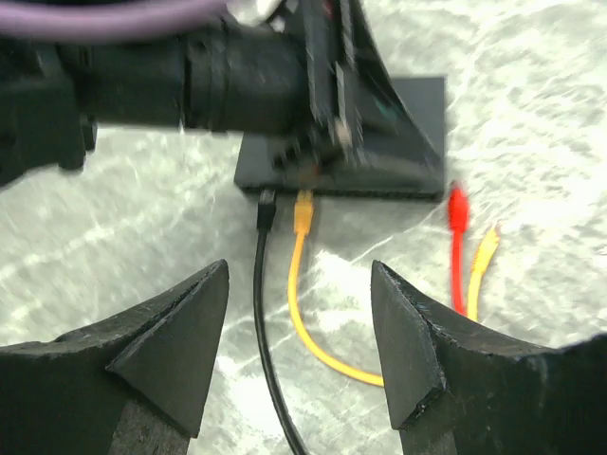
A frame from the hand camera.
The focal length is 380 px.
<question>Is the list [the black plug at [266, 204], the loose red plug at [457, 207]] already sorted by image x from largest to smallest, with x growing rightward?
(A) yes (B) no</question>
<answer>(B) no</answer>
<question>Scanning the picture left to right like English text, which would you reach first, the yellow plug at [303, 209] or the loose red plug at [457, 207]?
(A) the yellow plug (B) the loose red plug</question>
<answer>(A) the yellow plug</answer>
